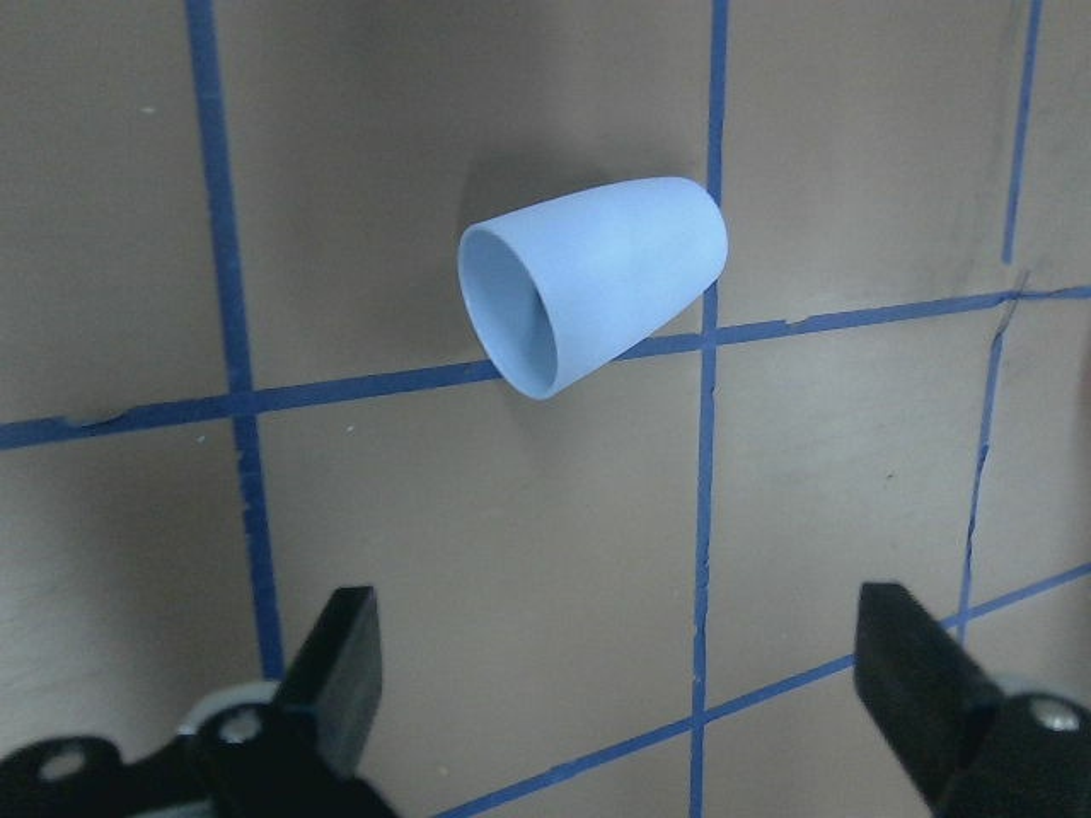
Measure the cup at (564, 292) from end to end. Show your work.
Physical span: about 12.1 cm
Edge pixels: (472, 324), (727, 238)
Span in pixels = sqrt((727 - 472)^2 + (324 - 238)^2) = 269 px
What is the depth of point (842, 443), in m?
0.481
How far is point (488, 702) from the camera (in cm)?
37.3
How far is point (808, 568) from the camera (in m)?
0.482
